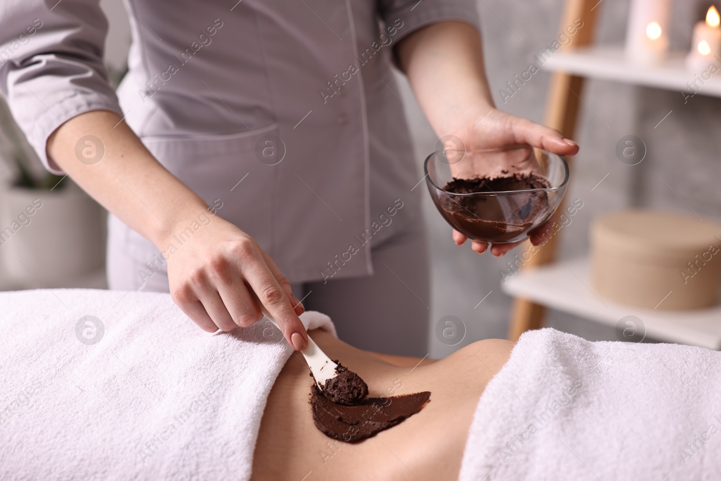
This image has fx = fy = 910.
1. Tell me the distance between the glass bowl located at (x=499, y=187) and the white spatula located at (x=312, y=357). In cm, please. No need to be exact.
About 25 cm, straight-line.
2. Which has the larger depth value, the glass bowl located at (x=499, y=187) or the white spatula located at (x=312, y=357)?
Farther: the glass bowl
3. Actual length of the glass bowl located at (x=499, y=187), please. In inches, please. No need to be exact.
Best guess, 5 in.
